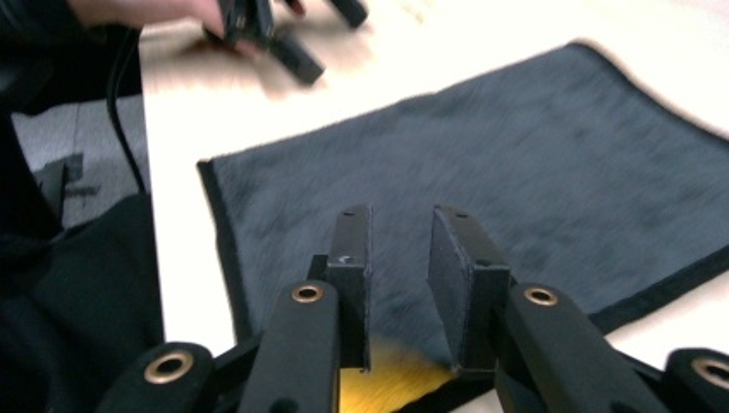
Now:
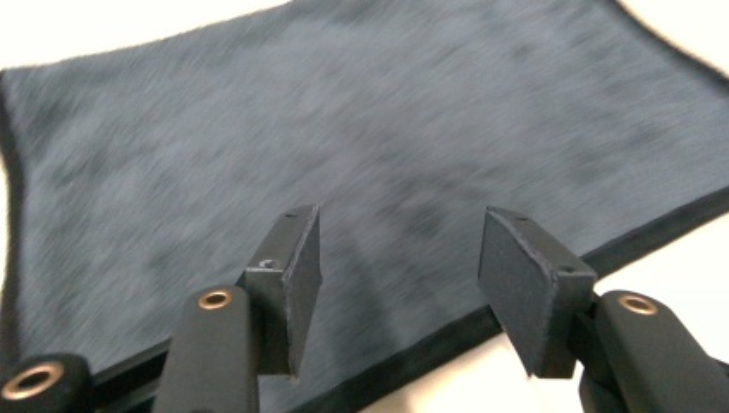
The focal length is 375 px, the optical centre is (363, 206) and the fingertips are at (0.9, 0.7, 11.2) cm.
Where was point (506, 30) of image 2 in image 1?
[565, 118]
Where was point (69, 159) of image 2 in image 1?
[262, 220]
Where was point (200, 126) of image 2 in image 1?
[347, 195]
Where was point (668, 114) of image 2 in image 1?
[706, 176]
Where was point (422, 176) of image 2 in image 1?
[524, 227]
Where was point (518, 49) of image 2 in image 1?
[577, 132]
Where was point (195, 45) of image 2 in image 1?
[335, 136]
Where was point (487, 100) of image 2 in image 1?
[561, 171]
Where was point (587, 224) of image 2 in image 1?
[660, 258]
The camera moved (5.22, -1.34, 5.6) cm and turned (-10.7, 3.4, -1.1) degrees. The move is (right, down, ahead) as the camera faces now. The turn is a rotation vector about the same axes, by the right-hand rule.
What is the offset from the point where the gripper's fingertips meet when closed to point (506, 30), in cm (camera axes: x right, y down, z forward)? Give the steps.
In image 1: (565, 118)
Lens distortion: small
With the camera's turn undone = (565, 118) rotated by (10.7, -3.4, 1.1) degrees = (551, 48)
Disparity in x = 551 - 506 = 45 px
Pixels from centre = 551 - 363 = 188 px
Depth = (focal length * move right - pixels from centre * move ahead) / disparity = (375 * 5.22 - 188 * 5.6) / 45 = (1957.5 - 1052.8) / 45 = 904.7 / 45 = 20.1 cm
Right of the camera = (x - centre x) * depth / focal length = (506 - 363) * 20.1 / 375 = 7.7 cm
Down from the camera = (y - centre y) * depth / focal length = (30 - 206) * 20.1 / 375 = -9.4 cm
Offset = (right, down, depth) - fingertips = (7.7, -9.4, 20.1) - (0.9, 0.7, 11.2) = (6.8, -10.1, 8.9) cm
Between the fingers? no
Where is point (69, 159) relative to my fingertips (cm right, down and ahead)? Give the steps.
In image 1: (262, 220)
Lens distortion: small
With the camera's turn undone = (262, 220) rotated by (10.7, -3.4, 1.1) degrees = (237, 147)
Disparity in x = 237 - 69 = 168 px
Pixels from centre = 237 - 363 = -126 px
Depth = (focal length * move right - pixels from centre * move ahead) / disparity = (375 * 5.22 - (-126) * 5.6) / 168 = (1957.5 - (-705.6)) / 168 = 2663.1 / 168 = 15.9 cm
Right of the camera = (x - centre x) * depth / focal length = (69 - 363) * 15.9 / 375 = -12.5 cm
Down from the camera = (y - centre y) * depth / focal length = (159 - 206) * 15.9 / 375 = -2.0 cm
Offset = (right, down, depth) - fingertips = (-12.5, -2.0, 15.9) - (0.9, 0.7, 11.2) = (-13.4, -2.7, 4.7) cm
Between the fingers? no
